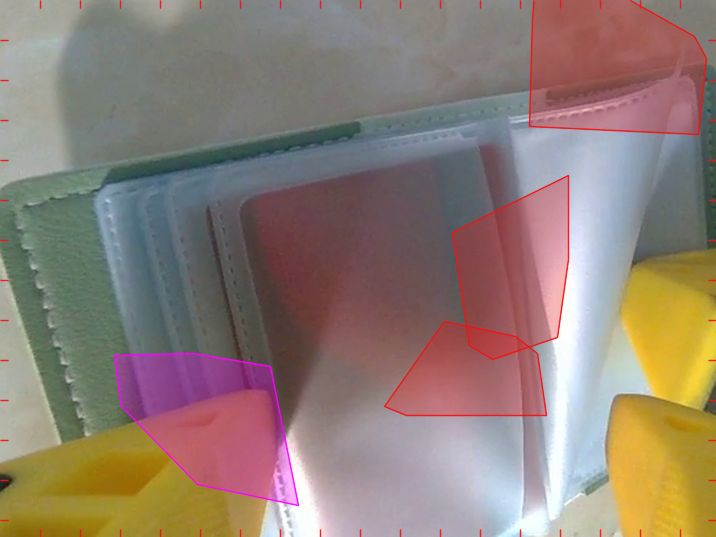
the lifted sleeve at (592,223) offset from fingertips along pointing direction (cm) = 4.2
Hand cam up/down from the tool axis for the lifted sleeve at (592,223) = up
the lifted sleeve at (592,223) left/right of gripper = right
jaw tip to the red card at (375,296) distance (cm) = 2.4
